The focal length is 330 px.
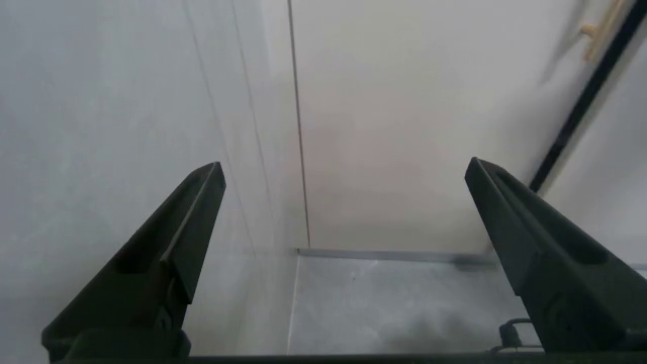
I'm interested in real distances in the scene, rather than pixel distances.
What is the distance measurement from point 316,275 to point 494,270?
460 millimetres

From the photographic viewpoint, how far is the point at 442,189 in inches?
27.42

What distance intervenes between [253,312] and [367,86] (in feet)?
1.297

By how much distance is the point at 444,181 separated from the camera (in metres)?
0.680

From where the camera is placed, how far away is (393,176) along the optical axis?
0.681 meters

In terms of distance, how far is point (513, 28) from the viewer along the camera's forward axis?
0.465m

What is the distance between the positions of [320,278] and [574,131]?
24.28 inches

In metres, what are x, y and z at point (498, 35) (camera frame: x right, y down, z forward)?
(0.258, -0.221, 0.473)

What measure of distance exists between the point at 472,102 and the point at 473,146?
9.5 cm

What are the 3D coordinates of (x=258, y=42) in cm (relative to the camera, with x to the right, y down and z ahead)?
(-8.7, -20.0, 45.2)

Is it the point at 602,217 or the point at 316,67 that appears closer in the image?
the point at 316,67

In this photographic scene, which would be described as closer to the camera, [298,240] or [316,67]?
[316,67]

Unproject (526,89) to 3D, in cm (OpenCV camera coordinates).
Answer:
(33.2, -16.0, 52.8)

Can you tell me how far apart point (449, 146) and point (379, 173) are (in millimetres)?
144

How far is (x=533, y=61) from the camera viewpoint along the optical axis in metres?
0.495

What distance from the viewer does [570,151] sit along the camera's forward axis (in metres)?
0.605

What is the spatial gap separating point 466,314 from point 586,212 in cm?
35.1

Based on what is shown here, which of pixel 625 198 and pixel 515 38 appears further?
pixel 625 198

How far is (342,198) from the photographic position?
0.737 meters

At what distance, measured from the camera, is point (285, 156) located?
2.151 ft

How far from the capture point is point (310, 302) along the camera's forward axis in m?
0.794
